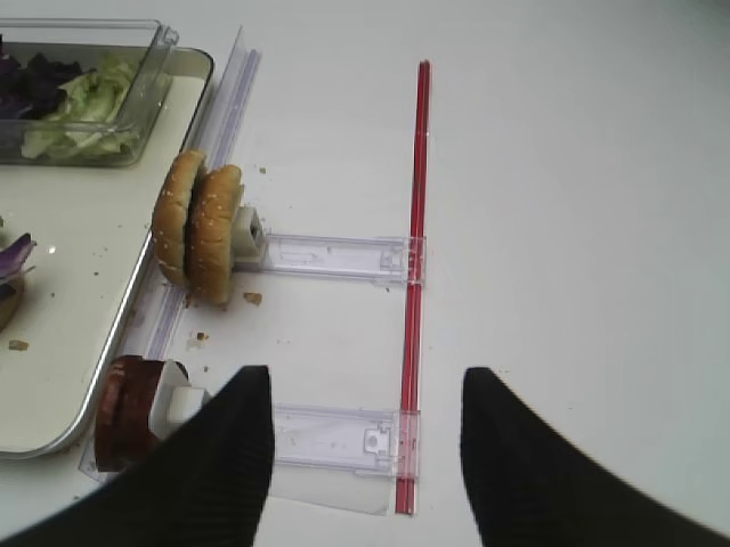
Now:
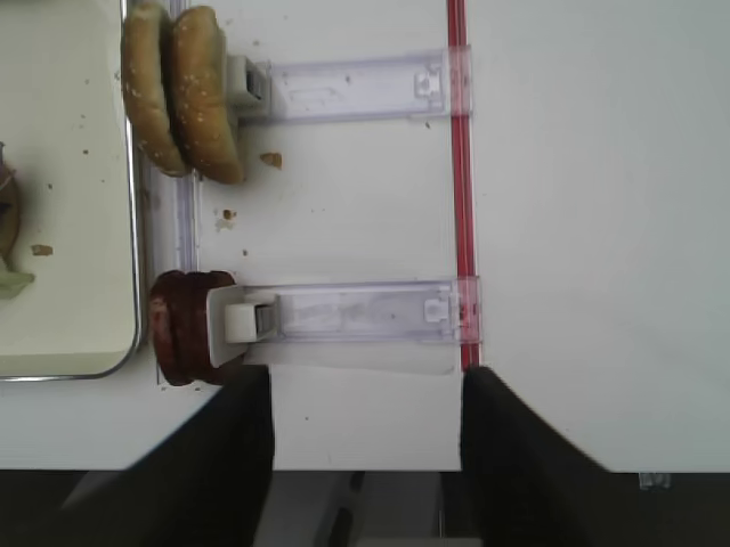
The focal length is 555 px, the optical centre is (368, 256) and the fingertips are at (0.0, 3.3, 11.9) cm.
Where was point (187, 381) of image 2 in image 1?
[117, 463]
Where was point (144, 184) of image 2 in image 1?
[135, 304]
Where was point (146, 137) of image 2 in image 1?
[163, 228]
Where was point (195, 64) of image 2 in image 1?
[219, 189]
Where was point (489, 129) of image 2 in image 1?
[438, 304]
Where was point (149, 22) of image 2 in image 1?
[196, 156]
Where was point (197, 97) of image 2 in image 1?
[213, 209]
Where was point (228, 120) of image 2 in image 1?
[230, 244]
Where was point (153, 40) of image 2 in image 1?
[194, 166]
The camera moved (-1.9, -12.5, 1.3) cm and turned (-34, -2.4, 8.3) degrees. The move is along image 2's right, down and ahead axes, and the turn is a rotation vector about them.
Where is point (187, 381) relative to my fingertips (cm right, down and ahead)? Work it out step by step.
Same point in image 1: (117, 463)
Lens distortion: small
Without the rotation = (117, 463) rotated by (34, 2.4, -8.3) degrees = (164, 153)
Shift in y = 153 - 381 = -228 px
Pixels from centre = 153 - 256 = -103 px
Depth = (focal length * move down - pixels from centre * move ahead) / shift = (555 * (-12.5) - (-103) * 1.3) / (-228) = (-6937.5 - (-133.9)) / (-228) = -6803.6 / (-228) = 29.8 cm
Right of the camera: about -9.6 cm
Down from the camera: about 6.7 cm
Offset = (right, down, depth) - fingertips = (-9.6, 6.7, 29.8) - (0.0, 3.3, 11.9) = (-9.6, 3.4, 17.9) cm
If I closed now, would that point be between the fingertips? no
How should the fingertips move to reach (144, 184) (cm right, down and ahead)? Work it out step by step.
Same point in image 1: (135, 304)
Lens distortion: small
Without the rotation = (135, 304) rotated by (34, 2.4, -8.3) degrees = (121, -10)
Shift in y = -10 - 184 = -194 px
Pixels from centre = -10 - 256 = -266 px
Depth = (focal length * move down - pixels from centre * move ahead) / shift = (555 * (-12.5) - (-266) * 1.3) / (-194) = (-6937.5 - (-345.8)) / (-194) = -6591.7 / (-194) = 34.0 cm
Right of the camera = (x - centre x) * depth / focal length = (144 - 368) * 34.0 / 555 = -13.7 cm
Down from the camera = (y - centre y) * depth / focal length = (184 - 256) * 34.0 / 555 = -4.4 cm
Offset = (right, down, depth) - fingertips = (-13.7, -4.4, 34.0) - (0.0, 3.3, 11.9) = (-13.7, -7.7, 22.1) cm
If I closed now, would that point be between the fingertips? no
